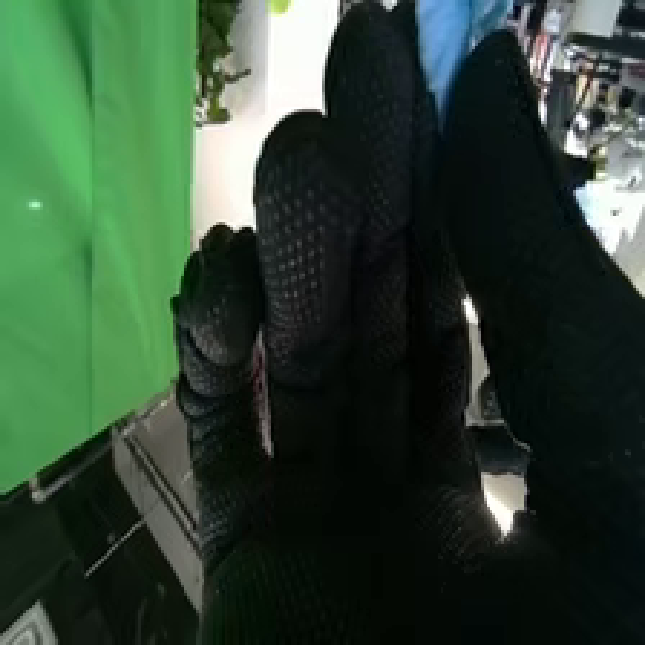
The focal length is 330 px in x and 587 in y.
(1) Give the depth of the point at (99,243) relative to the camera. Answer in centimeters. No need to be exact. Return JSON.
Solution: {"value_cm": 119}
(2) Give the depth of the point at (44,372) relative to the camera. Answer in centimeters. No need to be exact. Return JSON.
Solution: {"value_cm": 112}
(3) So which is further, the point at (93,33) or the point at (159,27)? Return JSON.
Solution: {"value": "point at (159,27)"}
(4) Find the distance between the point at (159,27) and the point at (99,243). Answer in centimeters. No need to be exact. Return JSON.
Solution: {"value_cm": 50}
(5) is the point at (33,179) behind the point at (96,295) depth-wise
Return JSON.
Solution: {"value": false}
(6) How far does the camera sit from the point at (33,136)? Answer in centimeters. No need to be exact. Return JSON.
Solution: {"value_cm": 96}
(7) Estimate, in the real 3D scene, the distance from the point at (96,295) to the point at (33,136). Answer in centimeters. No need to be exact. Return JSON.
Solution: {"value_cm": 37}
